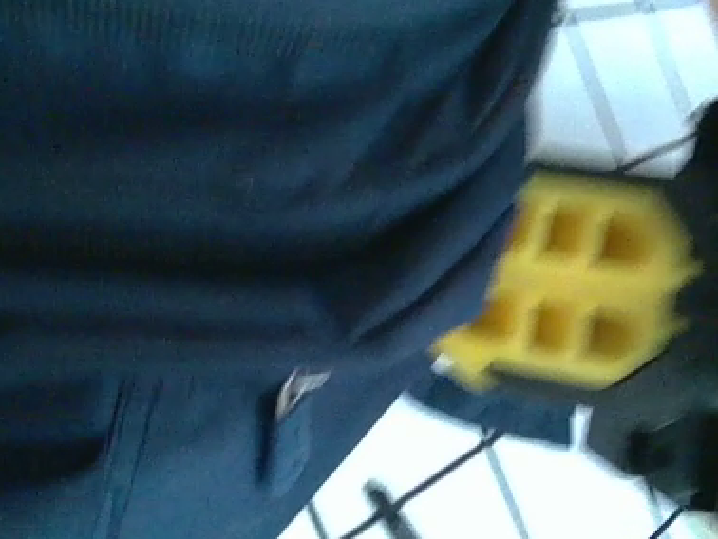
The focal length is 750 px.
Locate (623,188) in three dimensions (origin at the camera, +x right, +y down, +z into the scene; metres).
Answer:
(0.053, -0.016, 0.150)

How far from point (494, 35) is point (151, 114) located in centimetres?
6.3

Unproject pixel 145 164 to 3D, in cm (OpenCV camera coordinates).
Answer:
(-3.4, -1.7, 12.2)

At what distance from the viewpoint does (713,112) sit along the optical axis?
180 mm

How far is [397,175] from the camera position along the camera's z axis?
5.26 inches

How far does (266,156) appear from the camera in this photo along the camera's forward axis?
0.125m

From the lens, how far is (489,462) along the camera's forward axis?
35.2 cm

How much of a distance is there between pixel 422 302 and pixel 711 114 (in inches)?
3.79

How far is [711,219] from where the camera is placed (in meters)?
0.149

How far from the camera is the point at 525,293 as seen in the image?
6.12 inches

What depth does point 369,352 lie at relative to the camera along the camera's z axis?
0.129 metres

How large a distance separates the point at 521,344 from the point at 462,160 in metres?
0.041

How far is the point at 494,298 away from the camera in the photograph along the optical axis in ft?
0.519

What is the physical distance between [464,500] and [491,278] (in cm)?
22.1

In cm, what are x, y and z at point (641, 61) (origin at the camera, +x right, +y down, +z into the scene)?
(19.5, -14.3, 52.4)

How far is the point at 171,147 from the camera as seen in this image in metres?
0.121
